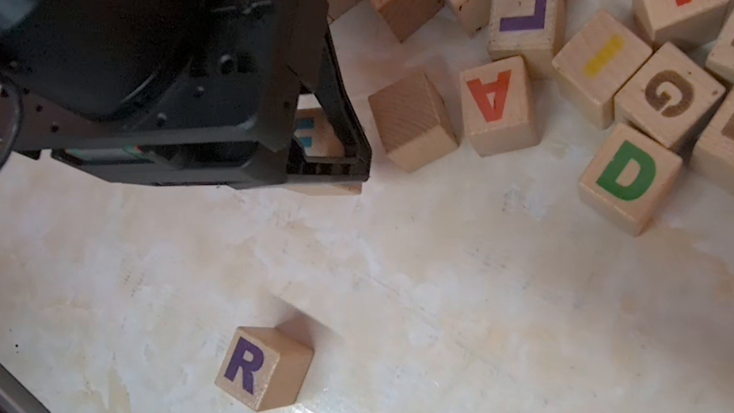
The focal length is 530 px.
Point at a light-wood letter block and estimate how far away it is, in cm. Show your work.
Position in the image: (628, 180)
Edges: (594, 156), (662, 200)
Size in the image = sqrt((662 - 594)**2 + (200 - 156)**2) = 81 px
True size ~ 3.1 cm
Distance = focal length * true size / size in the image = 530 * 3.1 / 81 = 20.3 cm
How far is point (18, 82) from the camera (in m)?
0.118
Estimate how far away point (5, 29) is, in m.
0.106
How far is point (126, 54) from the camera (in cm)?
12.3
